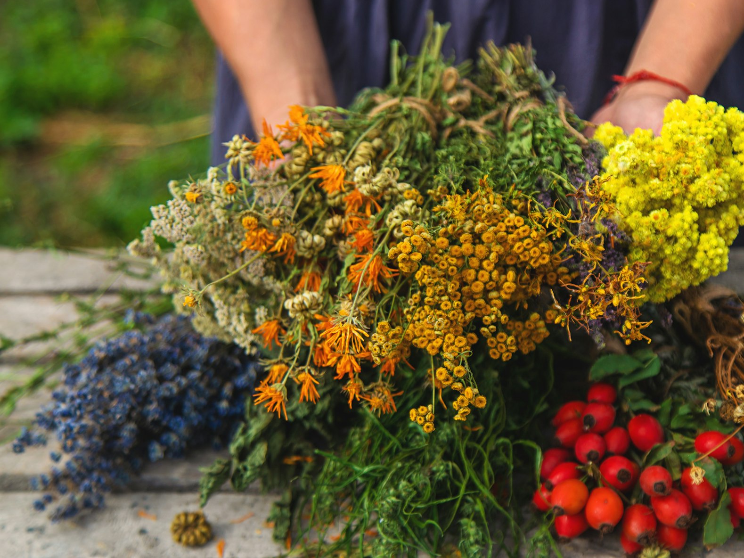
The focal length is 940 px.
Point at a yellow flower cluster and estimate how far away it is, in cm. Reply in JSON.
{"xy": [473, 286], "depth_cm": 62.1}
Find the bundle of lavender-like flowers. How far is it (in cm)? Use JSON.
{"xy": [135, 409], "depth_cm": 75.2}
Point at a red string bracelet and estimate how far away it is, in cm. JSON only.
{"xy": [641, 78], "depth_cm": 76.3}
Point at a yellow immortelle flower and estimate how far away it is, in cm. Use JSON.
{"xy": [688, 188], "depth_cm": 63.2}
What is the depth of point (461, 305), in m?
0.636
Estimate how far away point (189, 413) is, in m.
0.761
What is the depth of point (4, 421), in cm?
81.7
